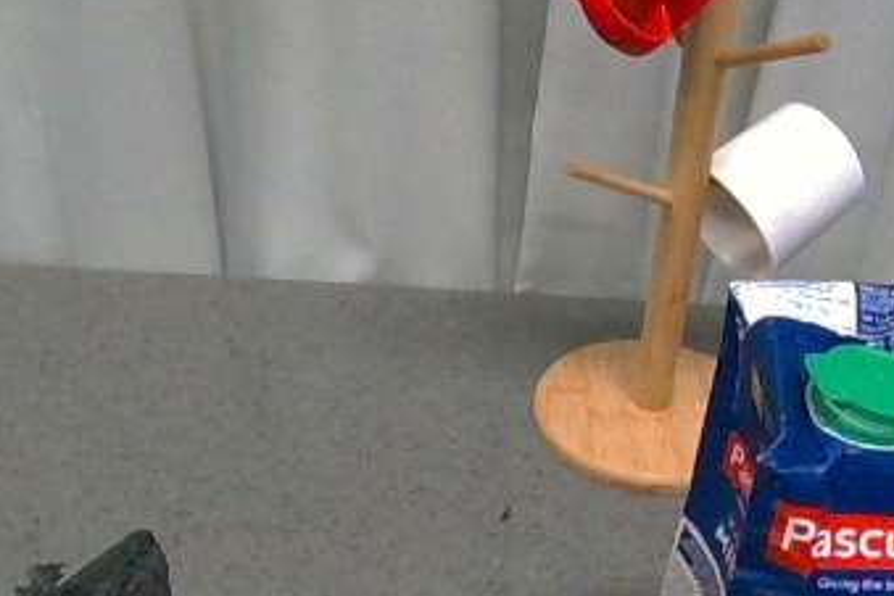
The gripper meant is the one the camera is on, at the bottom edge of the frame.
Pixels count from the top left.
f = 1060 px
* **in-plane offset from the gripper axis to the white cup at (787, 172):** right by 129 millimetres and down by 101 millimetres
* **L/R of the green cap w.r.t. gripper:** right
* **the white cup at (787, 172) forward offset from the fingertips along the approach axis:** 411 millimetres
